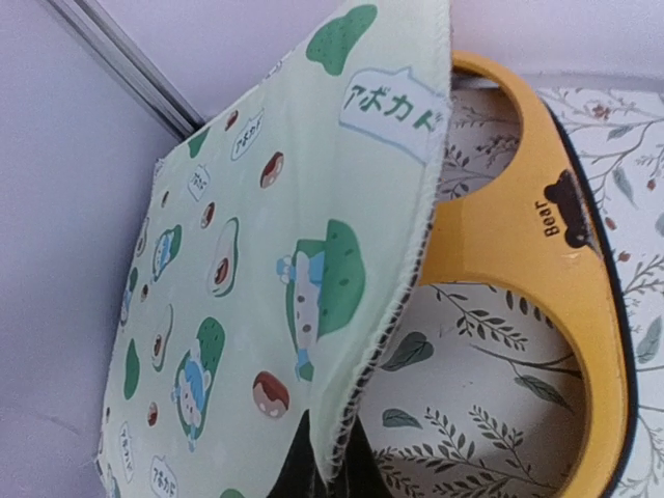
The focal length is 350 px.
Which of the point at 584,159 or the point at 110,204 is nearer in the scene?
the point at 584,159

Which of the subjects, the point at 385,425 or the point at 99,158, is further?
the point at 99,158

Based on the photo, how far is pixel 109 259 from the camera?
12.42 inches

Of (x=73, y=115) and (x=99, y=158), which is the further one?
(x=99, y=158)

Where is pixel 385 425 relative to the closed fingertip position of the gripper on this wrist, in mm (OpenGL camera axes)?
(31, -50, -86)

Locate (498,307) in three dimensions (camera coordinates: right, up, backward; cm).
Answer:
(9.7, -3.6, -18.4)

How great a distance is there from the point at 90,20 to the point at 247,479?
0.395 m

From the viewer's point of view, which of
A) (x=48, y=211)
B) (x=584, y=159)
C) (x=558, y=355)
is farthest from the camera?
(x=48, y=211)

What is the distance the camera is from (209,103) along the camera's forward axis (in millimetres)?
370

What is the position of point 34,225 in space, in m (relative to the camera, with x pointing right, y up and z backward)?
(-0.258, 0.017, -0.236)

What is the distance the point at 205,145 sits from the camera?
10.68 inches

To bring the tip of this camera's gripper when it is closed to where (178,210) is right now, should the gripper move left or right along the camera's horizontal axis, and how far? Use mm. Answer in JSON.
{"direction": "left", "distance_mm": 124}

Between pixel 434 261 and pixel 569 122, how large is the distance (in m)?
0.168

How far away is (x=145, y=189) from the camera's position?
1.185 ft

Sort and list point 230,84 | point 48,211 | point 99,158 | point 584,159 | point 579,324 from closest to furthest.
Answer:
point 579,324 < point 584,159 < point 48,211 < point 99,158 < point 230,84

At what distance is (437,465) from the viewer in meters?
0.160

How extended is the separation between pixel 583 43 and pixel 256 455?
0.371 meters

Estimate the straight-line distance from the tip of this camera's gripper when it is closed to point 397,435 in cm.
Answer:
10.5

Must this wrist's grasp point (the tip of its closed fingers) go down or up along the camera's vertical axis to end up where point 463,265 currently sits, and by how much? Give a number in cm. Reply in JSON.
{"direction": "up", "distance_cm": 4.2}

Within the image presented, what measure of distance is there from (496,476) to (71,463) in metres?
0.367

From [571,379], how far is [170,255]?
28.3cm

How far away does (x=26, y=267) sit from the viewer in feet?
0.746

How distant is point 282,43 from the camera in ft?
0.930

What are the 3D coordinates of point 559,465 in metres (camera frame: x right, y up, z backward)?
(0.123, -0.117, -0.135)

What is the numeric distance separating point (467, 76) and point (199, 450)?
327 mm

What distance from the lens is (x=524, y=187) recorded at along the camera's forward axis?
0.531 ft

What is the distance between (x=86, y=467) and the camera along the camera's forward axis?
0.252 m
